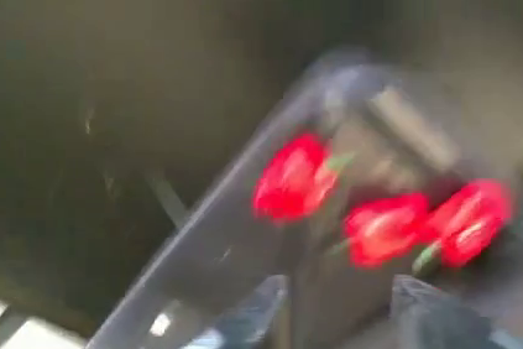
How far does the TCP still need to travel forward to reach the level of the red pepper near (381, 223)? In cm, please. 9.3 cm
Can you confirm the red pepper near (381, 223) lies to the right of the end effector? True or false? True
